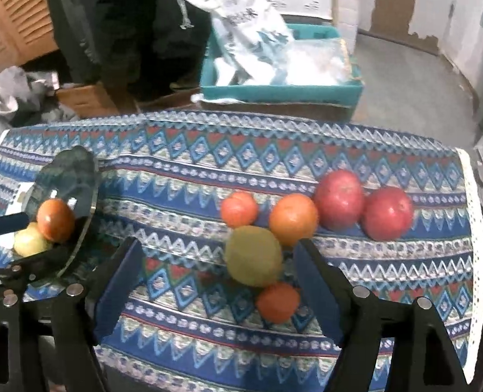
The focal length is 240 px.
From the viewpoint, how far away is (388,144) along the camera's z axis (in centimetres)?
33.2

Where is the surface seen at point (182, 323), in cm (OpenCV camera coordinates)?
(-6.6, 15.5, 25.8)

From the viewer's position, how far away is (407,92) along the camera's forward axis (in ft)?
3.007

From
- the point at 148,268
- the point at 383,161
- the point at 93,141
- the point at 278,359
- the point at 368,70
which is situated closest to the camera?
the point at 278,359

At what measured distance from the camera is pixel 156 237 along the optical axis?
0.307 meters

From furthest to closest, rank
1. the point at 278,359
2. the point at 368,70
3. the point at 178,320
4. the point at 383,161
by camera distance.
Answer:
the point at 368,70 > the point at 383,161 > the point at 178,320 > the point at 278,359

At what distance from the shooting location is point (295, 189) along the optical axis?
33.8 centimetres

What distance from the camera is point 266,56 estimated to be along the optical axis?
47.5 cm

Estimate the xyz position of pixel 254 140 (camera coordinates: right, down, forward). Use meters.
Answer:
(0.021, -0.084, 0.362)

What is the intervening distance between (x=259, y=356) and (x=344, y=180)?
0.742ft

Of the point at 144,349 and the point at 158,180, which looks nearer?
the point at 144,349

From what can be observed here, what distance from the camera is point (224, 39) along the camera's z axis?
0.460 meters

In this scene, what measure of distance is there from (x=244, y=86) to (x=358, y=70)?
260mm

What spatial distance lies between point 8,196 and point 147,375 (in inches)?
20.53

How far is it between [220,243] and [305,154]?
0.176 m

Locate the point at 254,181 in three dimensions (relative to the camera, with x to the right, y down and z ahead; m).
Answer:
(0.018, -0.020, 0.346)

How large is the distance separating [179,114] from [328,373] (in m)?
0.435

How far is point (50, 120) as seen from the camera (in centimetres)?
75.8

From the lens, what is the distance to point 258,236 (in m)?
0.256

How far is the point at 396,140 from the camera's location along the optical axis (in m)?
0.331

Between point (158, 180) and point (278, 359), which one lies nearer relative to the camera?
point (278, 359)

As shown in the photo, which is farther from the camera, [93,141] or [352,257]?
[93,141]

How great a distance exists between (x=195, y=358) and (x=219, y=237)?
6.22 inches
